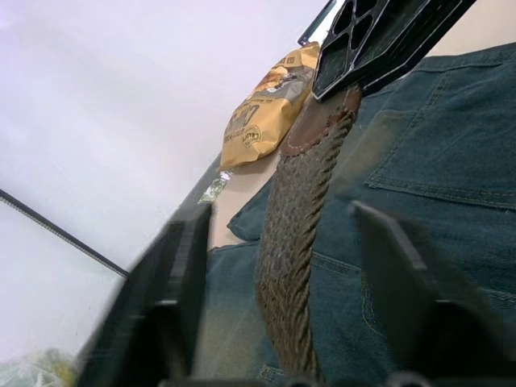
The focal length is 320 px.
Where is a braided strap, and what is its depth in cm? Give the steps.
Pixel: (298, 242)
Endpoints: (284, 370), (311, 143)
Size in pixels = sqrt((311 - 284)^2 + (370 - 143)^2) = 229 px
Actual size ≈ 6.5 cm
Distance = focal length * actual size / size in pixels = 320 * 6.5 / 229 = 9.1 cm
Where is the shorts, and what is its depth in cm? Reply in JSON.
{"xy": [451, 161], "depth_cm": 23.8}
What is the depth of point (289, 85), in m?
0.565
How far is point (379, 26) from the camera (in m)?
0.091
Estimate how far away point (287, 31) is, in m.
0.876
